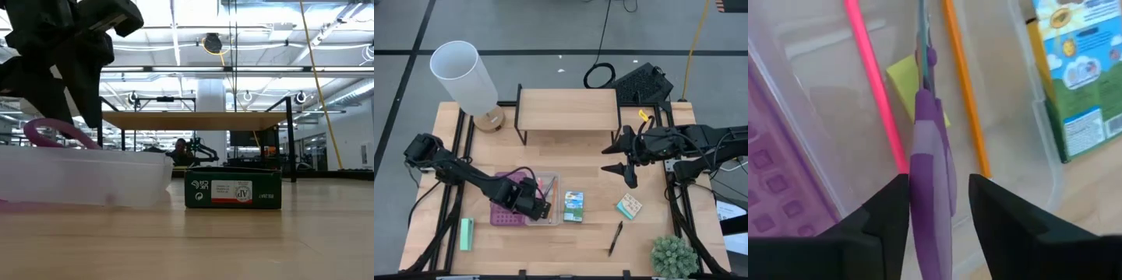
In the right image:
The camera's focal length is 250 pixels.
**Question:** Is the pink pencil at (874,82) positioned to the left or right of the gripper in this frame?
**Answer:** left

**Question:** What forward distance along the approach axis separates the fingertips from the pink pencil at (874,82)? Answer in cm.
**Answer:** 5.3 cm

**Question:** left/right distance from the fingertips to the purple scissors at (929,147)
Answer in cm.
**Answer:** left 0.5 cm

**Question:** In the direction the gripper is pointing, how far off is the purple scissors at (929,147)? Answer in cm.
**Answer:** 0.6 cm

